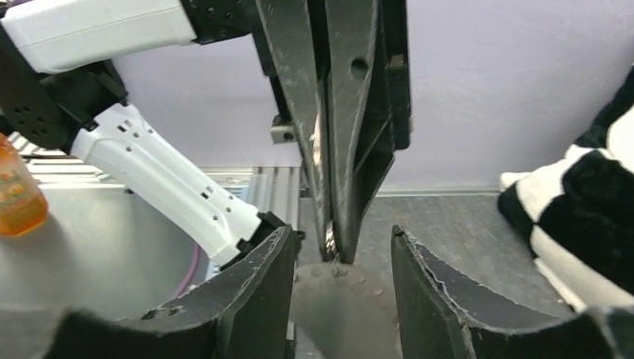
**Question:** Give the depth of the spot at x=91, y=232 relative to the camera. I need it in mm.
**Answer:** around 667 millimeters

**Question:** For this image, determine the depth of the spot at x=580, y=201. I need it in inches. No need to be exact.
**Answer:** around 20 inches

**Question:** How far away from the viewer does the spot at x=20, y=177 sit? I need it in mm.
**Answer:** around 624 millimeters

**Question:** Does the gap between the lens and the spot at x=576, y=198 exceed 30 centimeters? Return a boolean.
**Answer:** true

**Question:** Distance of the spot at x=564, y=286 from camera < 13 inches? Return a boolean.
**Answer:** false

